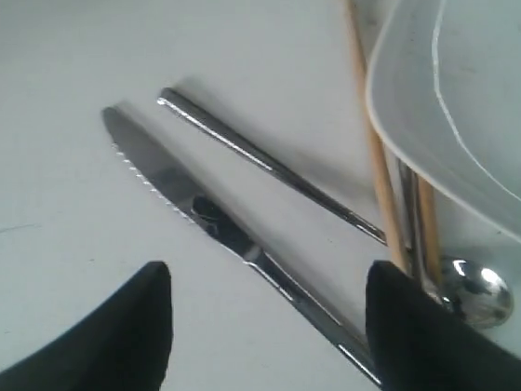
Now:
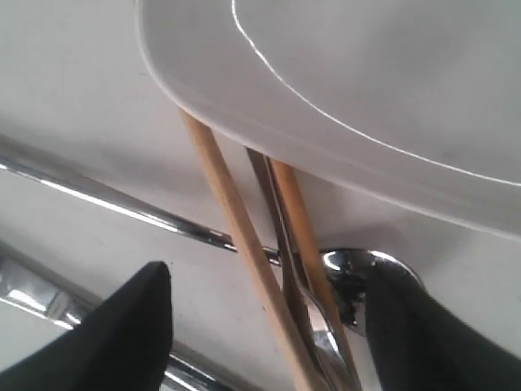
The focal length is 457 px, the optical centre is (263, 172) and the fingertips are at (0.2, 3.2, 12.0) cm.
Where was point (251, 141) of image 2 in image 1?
[421, 169]
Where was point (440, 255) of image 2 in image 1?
out of view
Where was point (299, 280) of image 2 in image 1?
[424, 274]
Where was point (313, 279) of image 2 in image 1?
[434, 276]
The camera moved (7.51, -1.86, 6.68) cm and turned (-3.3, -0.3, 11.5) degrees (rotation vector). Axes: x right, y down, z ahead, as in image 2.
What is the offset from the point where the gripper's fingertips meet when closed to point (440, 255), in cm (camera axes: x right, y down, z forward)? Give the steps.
Same point in image 1: out of view, so can't triangulate
Estimated depth ≈ 17.0 cm
Right of the camera = (x - centre x) · depth / focal length = (440 - 263) · 17.0 / 457 = 6.6 cm
Down from the camera = (y - centre y) · depth / focal length = (255 - 172) · 17.0 / 457 = 3.1 cm
Offset = (right, down, depth) - fingertips = (6.6, 3.1, 17.0) - (0.2, 3.2, 12.0) = (6.4, -0.1, 5.0) cm
Is that point where the fingertips would close? no
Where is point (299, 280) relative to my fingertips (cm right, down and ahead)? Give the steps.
Same point in image 1: (424, 274)
Lens distortion: small
With the camera's turn undone = (424, 274) rotated by (3.3, 0.3, -11.5) degrees = (440, 213)
Shift in x = 440 - 299 = 141 px
Pixels from centre = 440 - 263 = 177 px
Depth = (focal length · move right - pixels from centre · move ahead) / shift = (457 · 7.51 - 177 · 6.68) / 141 = (3432.07 - 1182.36) / 141 = 2249.71 / 141 = 16.0 cm
Right of the camera = (x - centre x) · depth / focal length = (299 - 263) · 16.0 / 457 = 1.3 cm
Down from the camera = (y - centre y) · depth / focal length = (280 - 172) · 16.0 / 457 = 3.8 cm
Offset = (right, down, depth) - fingertips = (1.3, 3.8, 16.0) - (0.2, 3.2, 12.0) = (1.1, 0.6, 4.0) cm
Is that point where the fingertips would close? no
